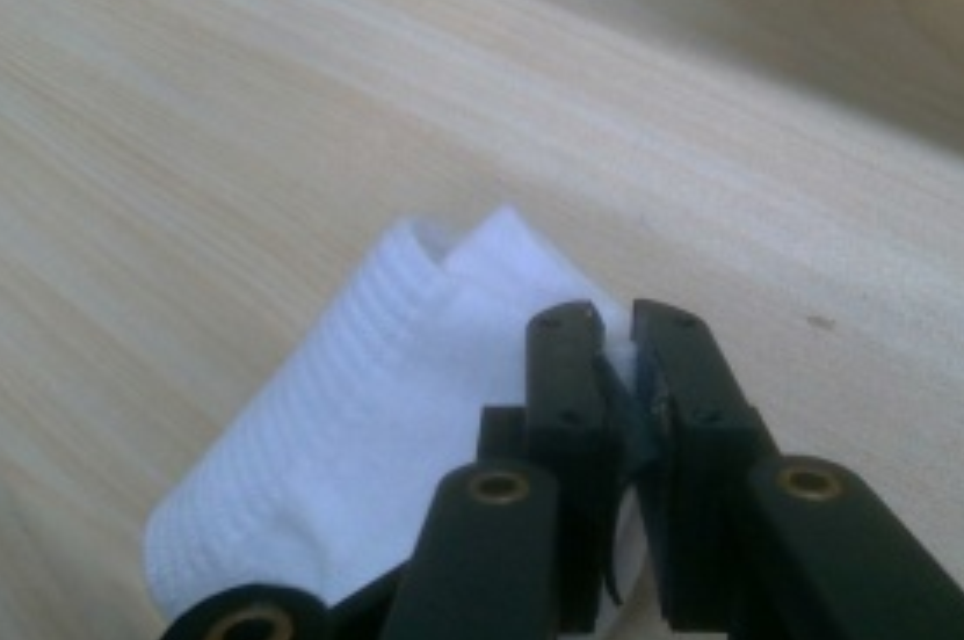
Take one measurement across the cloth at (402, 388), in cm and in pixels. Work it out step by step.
Physical span ≈ 7.1 cm
Opposite edges: (148, 585), (567, 262)
Apparent span = √((567 − 148)² + (585 − 262)²) = 529 px
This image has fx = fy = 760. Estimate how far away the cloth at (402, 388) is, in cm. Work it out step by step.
Distance = focal length × physical span ÷ apparent span = 760 × 7.1 ÷ 529 = 10.2 cm
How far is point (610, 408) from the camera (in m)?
0.08
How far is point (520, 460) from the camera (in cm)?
7.2
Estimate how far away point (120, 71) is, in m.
0.21
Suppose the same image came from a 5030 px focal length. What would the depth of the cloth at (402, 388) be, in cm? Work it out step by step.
Distance = focal length × physical span ÷ apparent span = 5030 × 7.1 ÷ 529 = 67.5 cm
